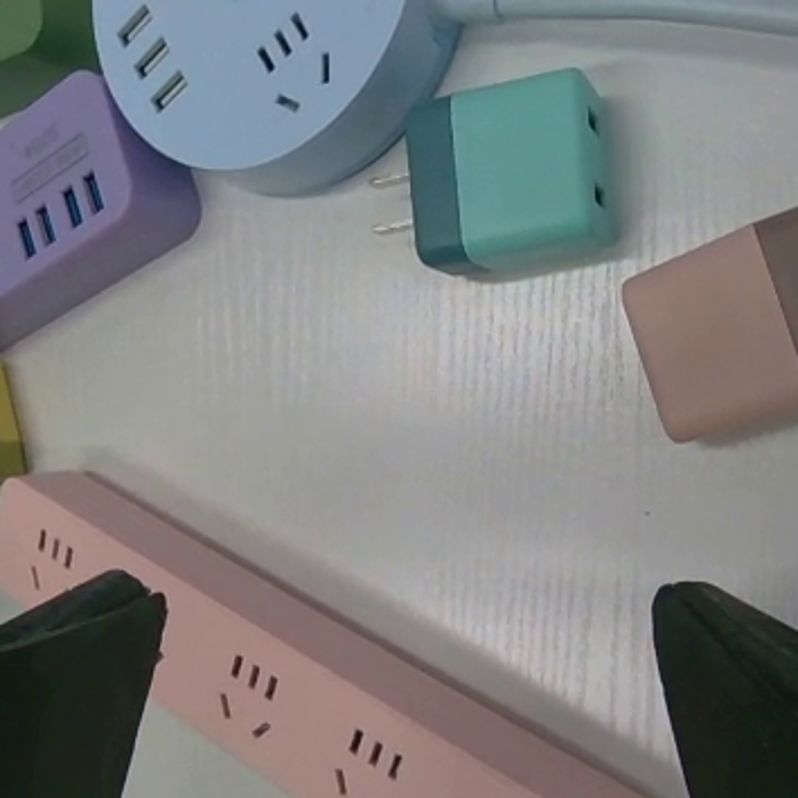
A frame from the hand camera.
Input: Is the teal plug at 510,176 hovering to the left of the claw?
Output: No
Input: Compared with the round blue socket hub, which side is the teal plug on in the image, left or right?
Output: right
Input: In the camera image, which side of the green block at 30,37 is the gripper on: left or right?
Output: right
